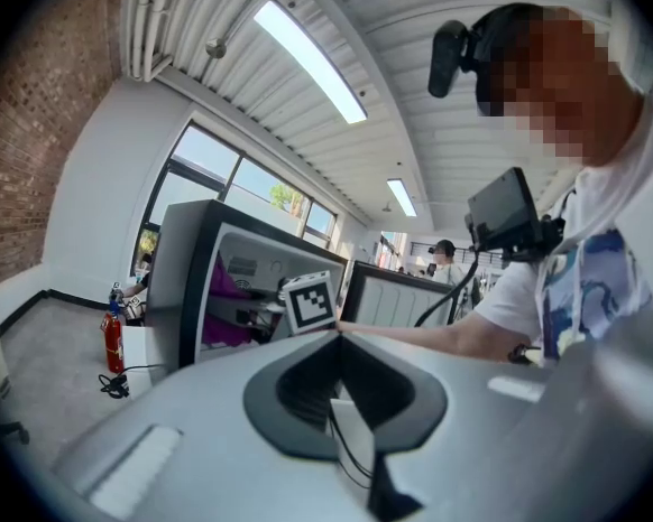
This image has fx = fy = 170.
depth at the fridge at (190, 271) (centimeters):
15.8
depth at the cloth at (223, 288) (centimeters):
22.2
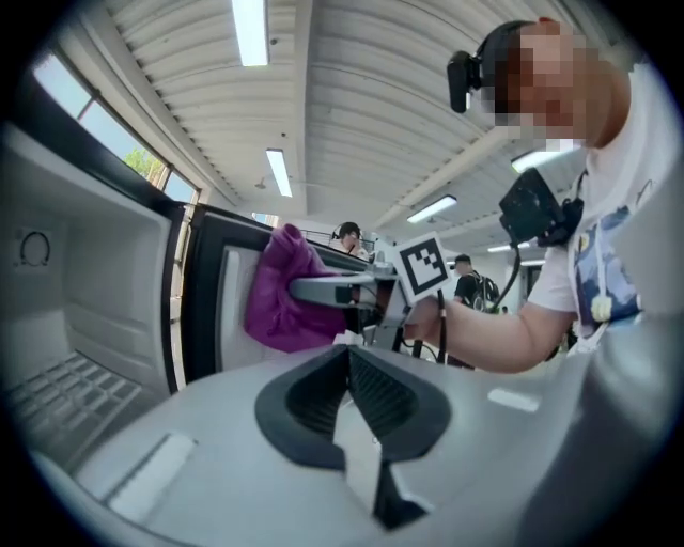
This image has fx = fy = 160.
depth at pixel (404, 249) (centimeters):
16.7
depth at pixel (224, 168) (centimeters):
225.1
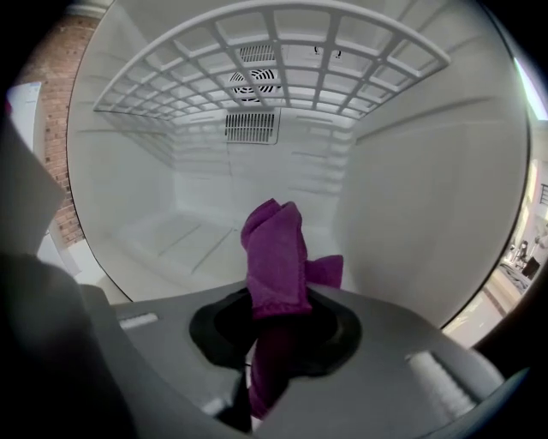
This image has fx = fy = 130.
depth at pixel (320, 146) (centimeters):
18.0
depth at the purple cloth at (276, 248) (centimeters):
9.3
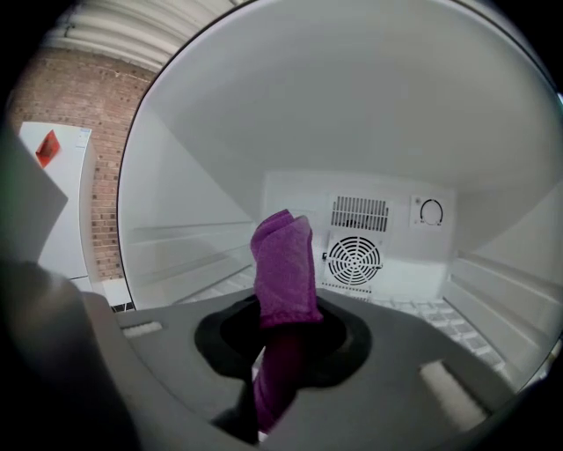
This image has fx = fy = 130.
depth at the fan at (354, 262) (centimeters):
18.2
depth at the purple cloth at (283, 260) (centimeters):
9.4
